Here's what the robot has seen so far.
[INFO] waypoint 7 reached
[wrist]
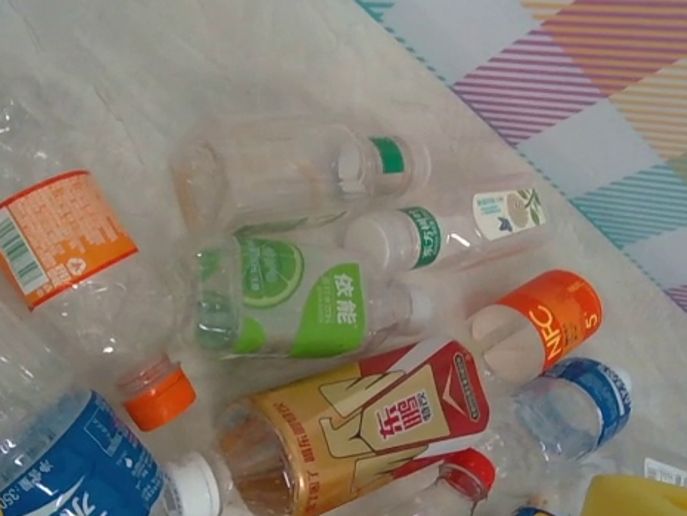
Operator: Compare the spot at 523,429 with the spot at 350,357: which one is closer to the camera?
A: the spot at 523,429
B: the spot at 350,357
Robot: B
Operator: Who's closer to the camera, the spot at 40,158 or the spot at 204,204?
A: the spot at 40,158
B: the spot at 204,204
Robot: A
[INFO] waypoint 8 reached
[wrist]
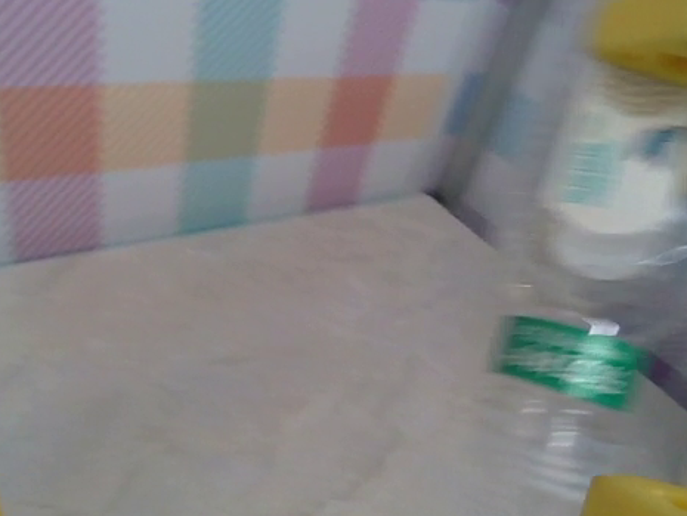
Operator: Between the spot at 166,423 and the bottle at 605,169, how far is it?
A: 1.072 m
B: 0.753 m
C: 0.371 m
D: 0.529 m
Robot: C
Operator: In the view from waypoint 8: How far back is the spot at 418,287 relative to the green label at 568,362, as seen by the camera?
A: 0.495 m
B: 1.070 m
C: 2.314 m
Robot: A
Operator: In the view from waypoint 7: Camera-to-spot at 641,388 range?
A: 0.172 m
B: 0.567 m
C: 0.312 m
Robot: B
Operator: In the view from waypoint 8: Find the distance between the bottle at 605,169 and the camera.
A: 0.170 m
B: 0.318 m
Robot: A
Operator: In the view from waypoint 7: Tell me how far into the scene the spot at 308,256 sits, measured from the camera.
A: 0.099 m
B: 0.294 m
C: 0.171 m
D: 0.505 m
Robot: B
